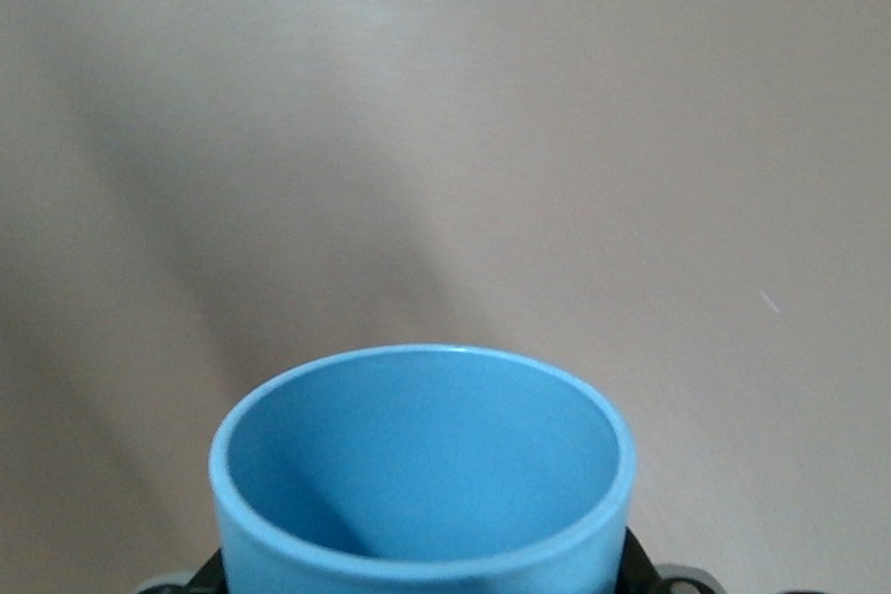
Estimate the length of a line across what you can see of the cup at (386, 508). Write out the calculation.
True span ≈ 6.7 cm
Endpoints: (216, 508), (625, 508)
Span in pixels = 625 − 216 = 409 px
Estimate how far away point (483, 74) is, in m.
0.278
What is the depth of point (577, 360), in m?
0.265
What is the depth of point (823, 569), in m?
0.254
